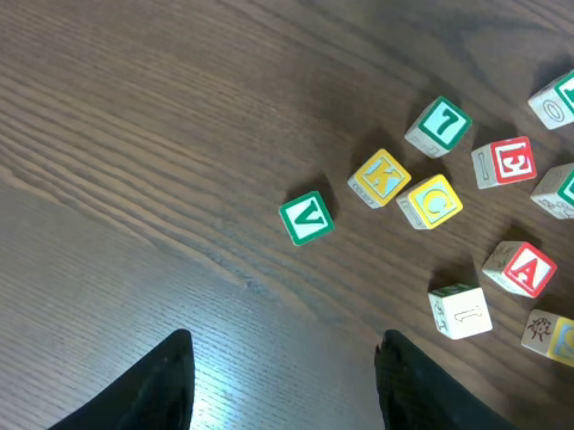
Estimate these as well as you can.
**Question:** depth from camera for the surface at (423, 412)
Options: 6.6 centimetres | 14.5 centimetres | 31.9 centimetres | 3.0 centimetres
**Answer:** 6.6 centimetres

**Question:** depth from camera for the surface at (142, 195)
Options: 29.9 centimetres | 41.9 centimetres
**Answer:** 29.9 centimetres

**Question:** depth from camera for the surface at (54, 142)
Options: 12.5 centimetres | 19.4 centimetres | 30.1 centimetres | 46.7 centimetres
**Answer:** 30.1 centimetres

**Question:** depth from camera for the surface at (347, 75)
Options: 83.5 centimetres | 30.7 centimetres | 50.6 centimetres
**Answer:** 30.7 centimetres

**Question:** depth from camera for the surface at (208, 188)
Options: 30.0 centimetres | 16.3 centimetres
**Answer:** 30.0 centimetres

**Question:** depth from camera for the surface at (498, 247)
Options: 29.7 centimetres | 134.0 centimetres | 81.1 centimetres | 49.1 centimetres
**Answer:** 29.7 centimetres

